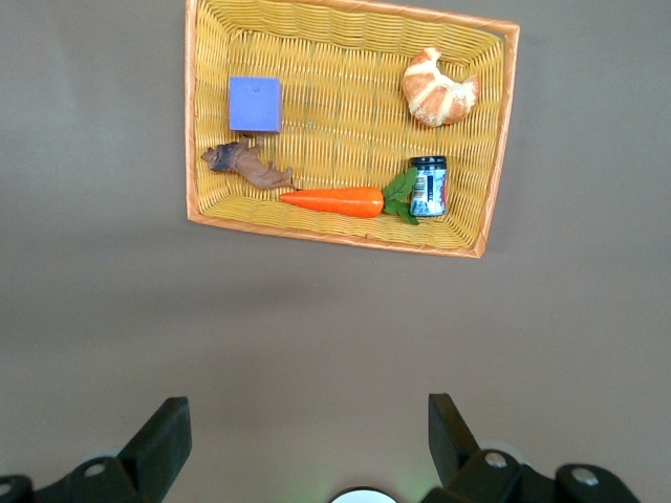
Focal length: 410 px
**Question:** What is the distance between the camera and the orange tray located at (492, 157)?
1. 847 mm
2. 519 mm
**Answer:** 2. 519 mm

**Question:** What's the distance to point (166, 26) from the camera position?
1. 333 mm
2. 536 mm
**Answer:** 2. 536 mm

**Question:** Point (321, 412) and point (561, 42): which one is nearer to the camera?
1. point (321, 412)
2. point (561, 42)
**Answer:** 2. point (561, 42)

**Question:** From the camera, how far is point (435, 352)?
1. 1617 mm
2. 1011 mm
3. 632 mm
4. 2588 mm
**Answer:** 3. 632 mm

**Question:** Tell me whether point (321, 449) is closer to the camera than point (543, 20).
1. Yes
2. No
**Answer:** 2. No

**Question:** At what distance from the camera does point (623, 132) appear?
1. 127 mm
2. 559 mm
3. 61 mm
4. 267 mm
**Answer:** 2. 559 mm

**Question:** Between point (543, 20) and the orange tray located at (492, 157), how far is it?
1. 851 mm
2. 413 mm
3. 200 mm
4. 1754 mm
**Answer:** 3. 200 mm

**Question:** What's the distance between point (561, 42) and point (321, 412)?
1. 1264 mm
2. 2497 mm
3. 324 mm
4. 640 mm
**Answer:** 4. 640 mm

